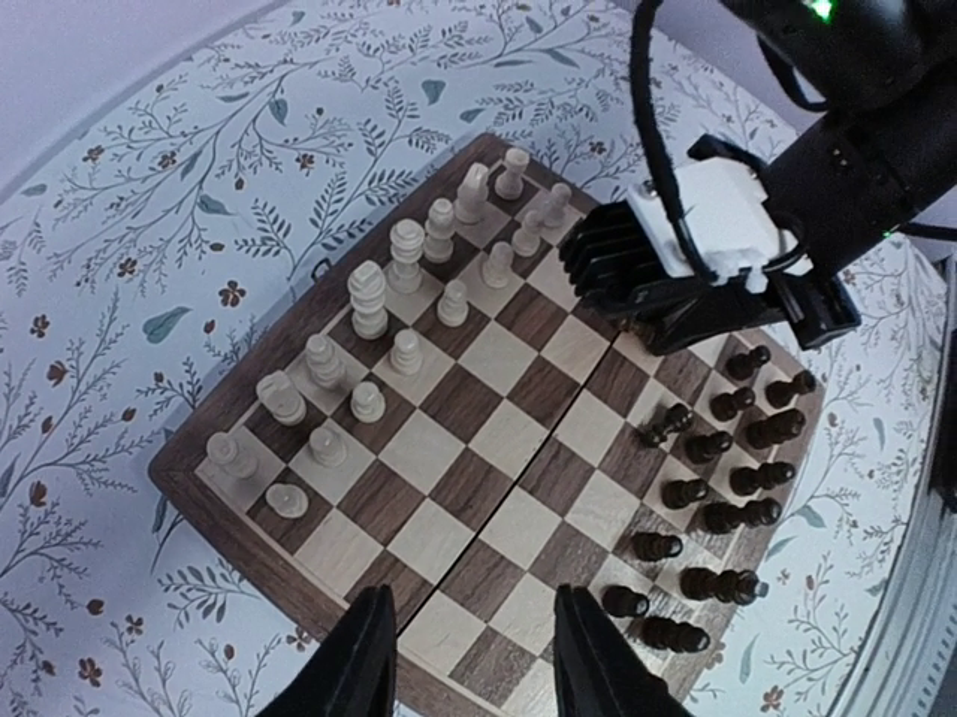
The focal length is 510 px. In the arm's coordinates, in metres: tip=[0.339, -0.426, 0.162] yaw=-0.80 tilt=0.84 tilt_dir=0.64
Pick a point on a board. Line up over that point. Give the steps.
Board: at (503, 481)
Spot straight below the gripper: (433, 576)
Gap right in the picture ≈ 0.032 m
Gap up in the picture ≈ 0.044 m
Picture right, in the arm's axes = (cos(yaw), sin(yaw)) = (cos(-0.80), sin(-0.80)) = (0.697, -0.717)
Picture up, in the arm's axes = (-sin(yaw), cos(yaw)) = (0.717, 0.697)
Move = gap right × picture right + gap up × picture up = 0.032 × (0.697, -0.717) + 0.044 × (0.717, 0.697) = (0.054, 0.008) m
Goal = tip + move = (0.339, -0.426) + (0.054, 0.008) = (0.393, -0.418) m
Length of the move = √(0.054² + 0.008²) = 0.055 m
Lined up before the move (within 0.02 m)? 0.055 ≥ 0.02, so no
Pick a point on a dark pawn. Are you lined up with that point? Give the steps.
Dark pawn: at (742, 366)
Spot straight below the gripper: (433, 576)
Gap right in the picture ≈ 0.173 m
Gap up in the picture ≈ 0.106 m
Picture right, in the arm's axes = (cos(yaw), sin(yaw)) = (cos(-0.80), sin(-0.80)) = (0.697, -0.717)
Picture up, in the arm's axes = (-sin(yaw), cos(yaw)) = (0.717, 0.697)
Move = gap right × picture right + gap up × picture up = 0.173 × (0.697, -0.717) + 0.106 × (0.717, 0.697) = (0.197, -0.050) m
Goal = tip + move = (0.339, -0.426) + (0.197, -0.050) = (0.536, -0.476) m
Length of the move = √(0.197² + (-0.050)²) = 0.203 m
Lined up (within 0.02 m)? 0.203 ≥ 0.02, so no
